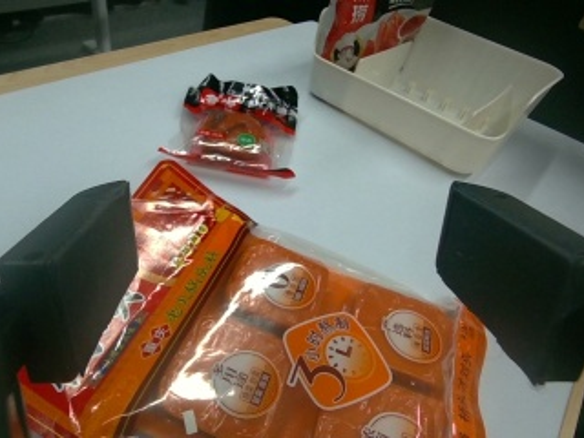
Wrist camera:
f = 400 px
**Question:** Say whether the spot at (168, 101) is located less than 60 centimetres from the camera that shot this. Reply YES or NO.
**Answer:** YES.

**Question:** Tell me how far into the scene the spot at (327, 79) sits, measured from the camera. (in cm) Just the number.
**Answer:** 45.0

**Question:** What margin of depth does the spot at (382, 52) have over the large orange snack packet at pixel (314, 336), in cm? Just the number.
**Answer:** 24.6

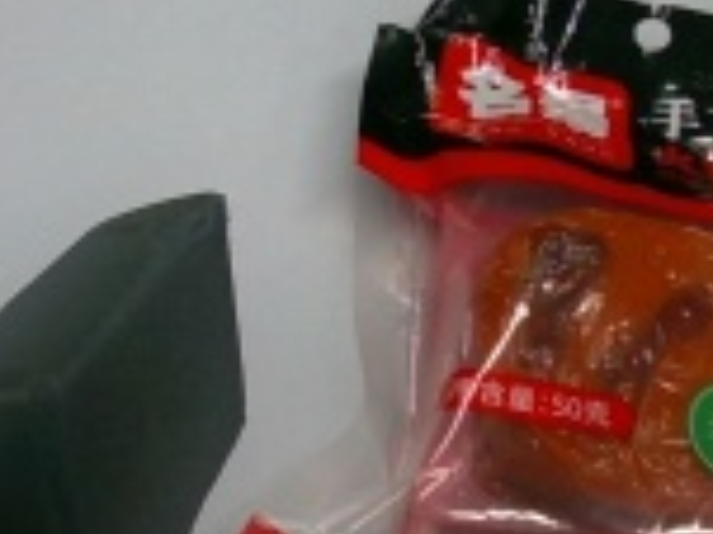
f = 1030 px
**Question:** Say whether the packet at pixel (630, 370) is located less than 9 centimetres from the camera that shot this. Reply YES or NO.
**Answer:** NO.

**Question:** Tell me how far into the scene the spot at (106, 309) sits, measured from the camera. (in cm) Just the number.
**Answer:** 8.1

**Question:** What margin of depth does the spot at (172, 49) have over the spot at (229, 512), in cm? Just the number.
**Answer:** 6.7

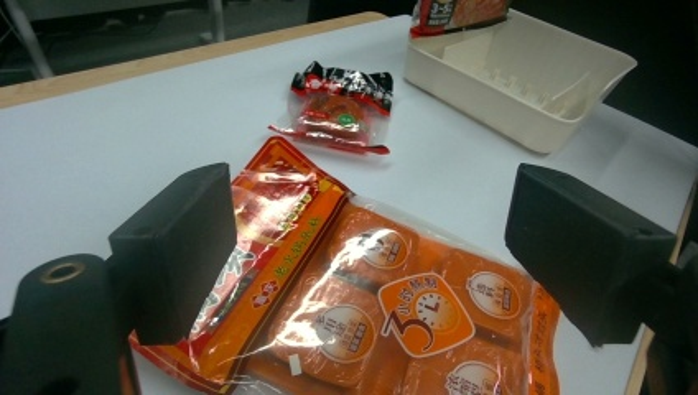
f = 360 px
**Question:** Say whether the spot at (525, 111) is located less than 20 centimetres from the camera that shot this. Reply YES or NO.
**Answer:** NO.

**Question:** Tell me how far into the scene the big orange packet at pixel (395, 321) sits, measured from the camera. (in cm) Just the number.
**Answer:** 21.3

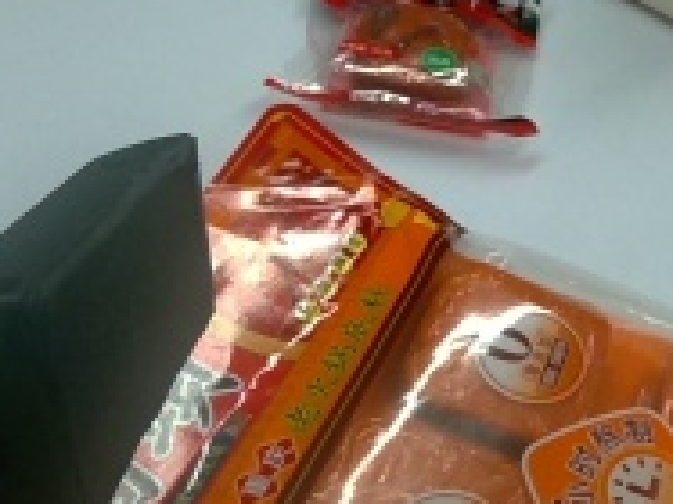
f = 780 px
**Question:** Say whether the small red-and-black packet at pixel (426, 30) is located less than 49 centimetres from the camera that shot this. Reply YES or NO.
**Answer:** YES.

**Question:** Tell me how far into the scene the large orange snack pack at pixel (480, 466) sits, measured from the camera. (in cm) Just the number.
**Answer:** 21.7

